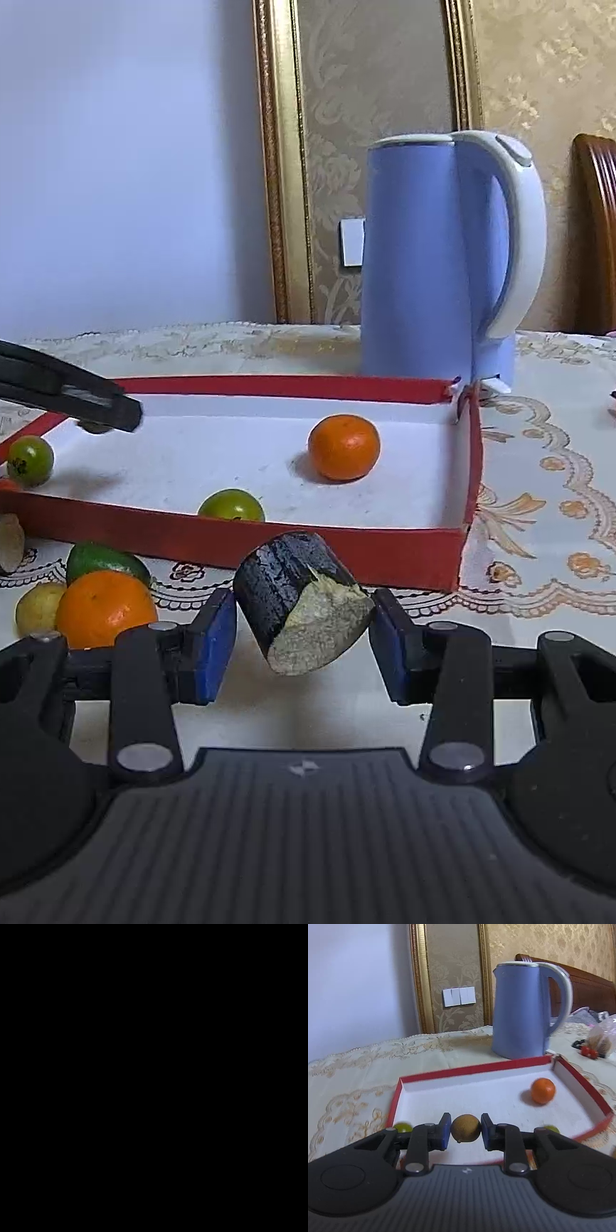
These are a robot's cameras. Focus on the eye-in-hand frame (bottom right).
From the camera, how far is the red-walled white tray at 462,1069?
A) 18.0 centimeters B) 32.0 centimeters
B
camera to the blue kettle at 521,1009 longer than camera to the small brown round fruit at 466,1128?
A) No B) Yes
B
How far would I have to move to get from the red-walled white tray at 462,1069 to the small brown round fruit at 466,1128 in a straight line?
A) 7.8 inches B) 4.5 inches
A
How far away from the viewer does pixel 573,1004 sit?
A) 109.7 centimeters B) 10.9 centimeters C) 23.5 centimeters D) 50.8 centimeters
A
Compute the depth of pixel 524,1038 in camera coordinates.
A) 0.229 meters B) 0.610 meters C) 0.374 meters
C
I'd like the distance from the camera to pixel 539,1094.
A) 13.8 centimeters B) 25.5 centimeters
B
